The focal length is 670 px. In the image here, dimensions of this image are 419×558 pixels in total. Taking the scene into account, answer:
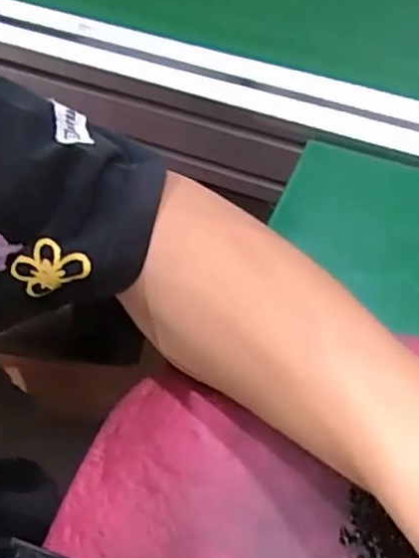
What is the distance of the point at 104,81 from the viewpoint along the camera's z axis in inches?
17.21

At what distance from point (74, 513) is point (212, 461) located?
0.196ft

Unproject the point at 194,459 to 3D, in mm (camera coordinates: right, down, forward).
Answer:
(-6, 75, 281)

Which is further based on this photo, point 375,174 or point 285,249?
point 375,174

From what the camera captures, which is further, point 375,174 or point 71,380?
point 71,380

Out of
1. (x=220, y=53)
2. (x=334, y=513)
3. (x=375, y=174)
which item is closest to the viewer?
(x=334, y=513)

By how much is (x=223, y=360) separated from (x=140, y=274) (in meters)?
0.053

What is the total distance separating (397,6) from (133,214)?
0.895ft

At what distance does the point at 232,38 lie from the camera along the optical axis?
0.462 m

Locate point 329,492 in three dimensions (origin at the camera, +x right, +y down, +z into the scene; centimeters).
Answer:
(4.8, 8.6, 27.0)

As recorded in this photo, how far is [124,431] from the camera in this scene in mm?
292

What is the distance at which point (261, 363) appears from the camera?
0.242 m

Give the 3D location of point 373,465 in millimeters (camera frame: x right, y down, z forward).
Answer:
(48, 55, 199)

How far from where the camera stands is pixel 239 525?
26.5cm

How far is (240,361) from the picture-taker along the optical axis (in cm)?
25.2

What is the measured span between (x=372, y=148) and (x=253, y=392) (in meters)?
0.182

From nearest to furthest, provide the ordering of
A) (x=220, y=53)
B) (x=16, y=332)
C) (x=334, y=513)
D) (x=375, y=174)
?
(x=334, y=513), (x=375, y=174), (x=220, y=53), (x=16, y=332)

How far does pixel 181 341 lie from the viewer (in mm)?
275

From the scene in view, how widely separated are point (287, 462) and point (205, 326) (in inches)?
2.68

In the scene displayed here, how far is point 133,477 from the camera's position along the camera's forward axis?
0.915 feet

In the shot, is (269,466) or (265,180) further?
(265,180)

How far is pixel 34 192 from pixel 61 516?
13.3 centimetres

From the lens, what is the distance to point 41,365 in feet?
2.998
